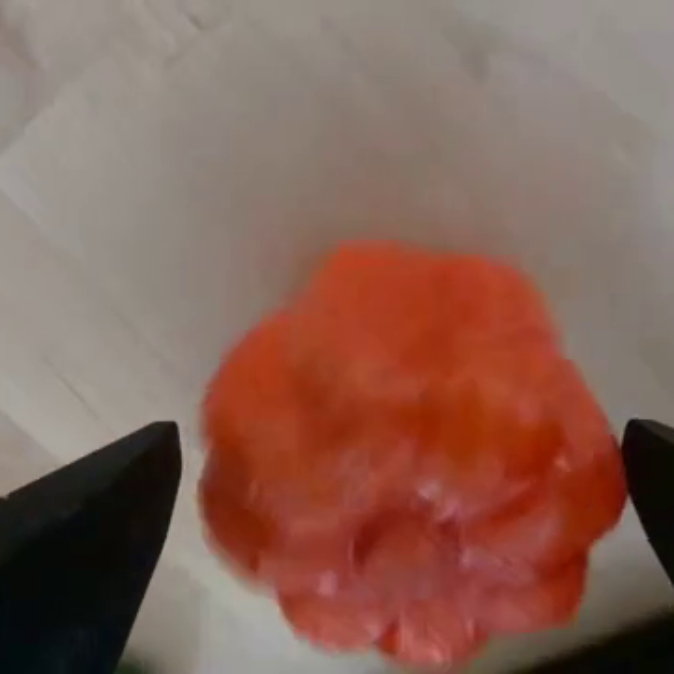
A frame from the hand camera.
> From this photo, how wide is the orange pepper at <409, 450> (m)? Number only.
0.074
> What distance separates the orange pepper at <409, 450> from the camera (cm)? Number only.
9.0
